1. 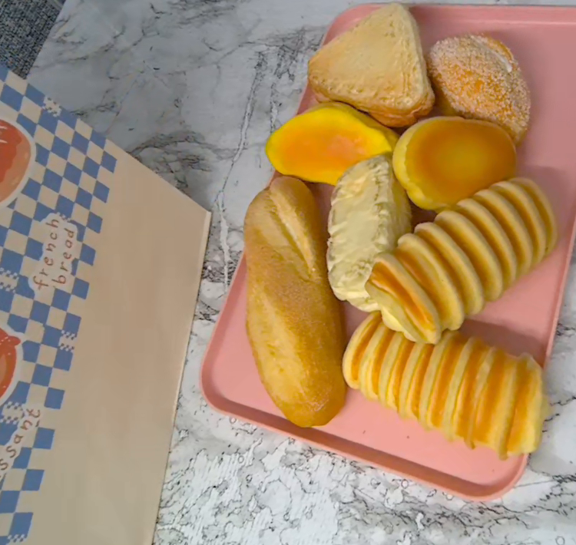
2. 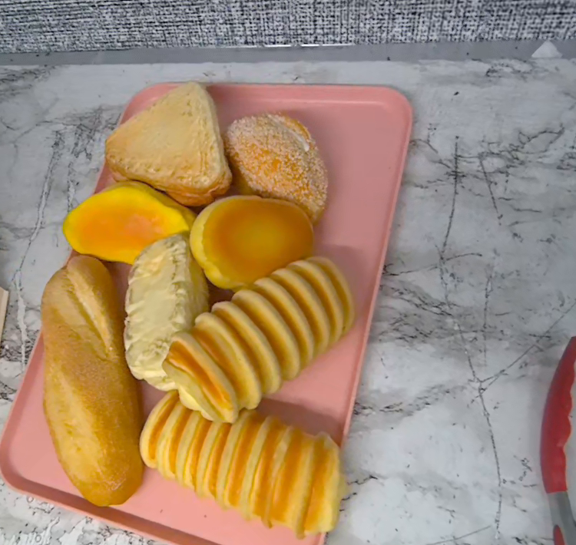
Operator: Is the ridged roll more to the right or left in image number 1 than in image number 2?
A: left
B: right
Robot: B
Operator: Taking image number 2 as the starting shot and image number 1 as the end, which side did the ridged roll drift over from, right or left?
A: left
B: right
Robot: A
